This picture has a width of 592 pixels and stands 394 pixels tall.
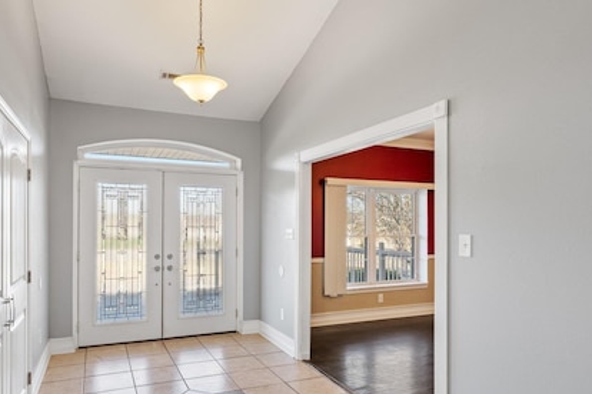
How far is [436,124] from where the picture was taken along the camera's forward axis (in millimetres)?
2871

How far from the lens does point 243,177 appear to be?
580cm

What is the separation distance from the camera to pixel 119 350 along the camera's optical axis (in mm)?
4808

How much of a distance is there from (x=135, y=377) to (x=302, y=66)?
146 inches

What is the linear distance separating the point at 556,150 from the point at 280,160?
346 cm

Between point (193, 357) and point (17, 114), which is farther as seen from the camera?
point (193, 357)

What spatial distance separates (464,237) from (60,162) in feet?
14.5

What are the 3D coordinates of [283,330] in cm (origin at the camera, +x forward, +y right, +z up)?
(501, -15, -161)

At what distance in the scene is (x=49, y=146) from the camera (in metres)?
4.79

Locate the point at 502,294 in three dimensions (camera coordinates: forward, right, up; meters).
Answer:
(2.38, 1.14, -0.55)

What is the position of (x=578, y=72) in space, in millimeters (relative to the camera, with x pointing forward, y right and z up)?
(2069, 1305, 573)

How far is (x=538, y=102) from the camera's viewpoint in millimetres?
2240

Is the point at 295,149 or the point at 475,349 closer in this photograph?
the point at 475,349

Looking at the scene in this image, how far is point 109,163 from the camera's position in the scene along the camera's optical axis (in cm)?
513

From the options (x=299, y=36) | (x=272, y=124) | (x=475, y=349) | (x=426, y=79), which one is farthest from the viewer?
(x=272, y=124)

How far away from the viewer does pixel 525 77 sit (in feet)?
7.60

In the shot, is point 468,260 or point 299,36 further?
point 299,36

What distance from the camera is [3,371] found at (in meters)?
2.42

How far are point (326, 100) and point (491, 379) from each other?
9.41 feet

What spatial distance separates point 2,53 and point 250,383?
127 inches

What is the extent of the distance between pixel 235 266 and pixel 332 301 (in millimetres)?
1595

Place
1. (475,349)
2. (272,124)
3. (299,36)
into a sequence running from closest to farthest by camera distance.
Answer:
(475,349)
(299,36)
(272,124)

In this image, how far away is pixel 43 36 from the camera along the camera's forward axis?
412 cm
